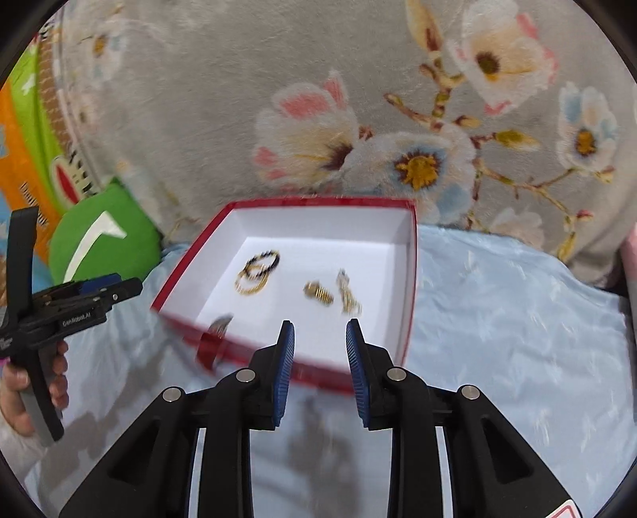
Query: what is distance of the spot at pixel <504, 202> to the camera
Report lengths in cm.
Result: It's about 31.1 centimeters away.
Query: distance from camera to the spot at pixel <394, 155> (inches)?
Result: Its depth is about 12.4 inches.
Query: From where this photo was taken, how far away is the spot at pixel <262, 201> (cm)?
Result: About 40.4 centimeters from the camera.
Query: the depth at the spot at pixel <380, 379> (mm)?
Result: The spot at pixel <380, 379> sits about 79 millimeters away.
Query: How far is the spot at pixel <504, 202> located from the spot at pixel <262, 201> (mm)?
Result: 409 millimeters
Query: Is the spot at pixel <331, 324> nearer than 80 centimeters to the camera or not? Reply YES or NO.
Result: YES
